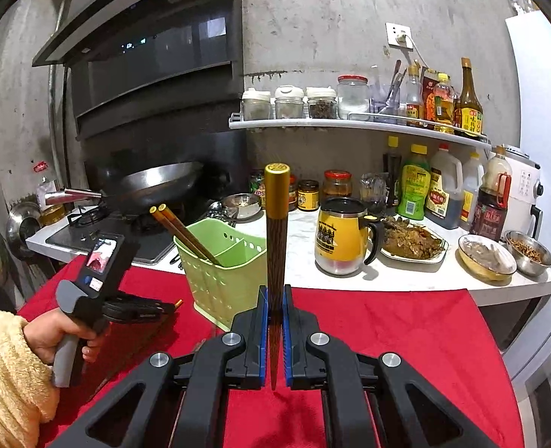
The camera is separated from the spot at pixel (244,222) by 686 mm.
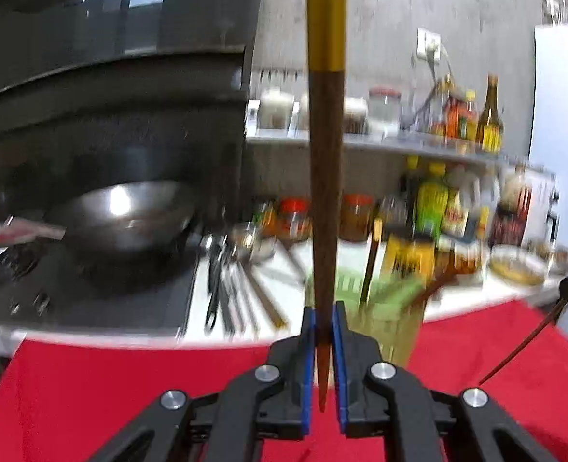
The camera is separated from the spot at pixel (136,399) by 295 mm.
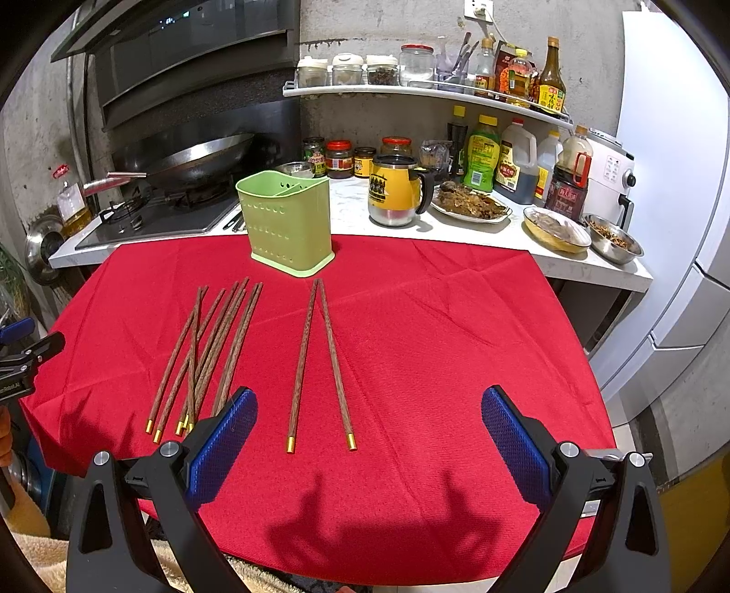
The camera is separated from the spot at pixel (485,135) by 644 mm.
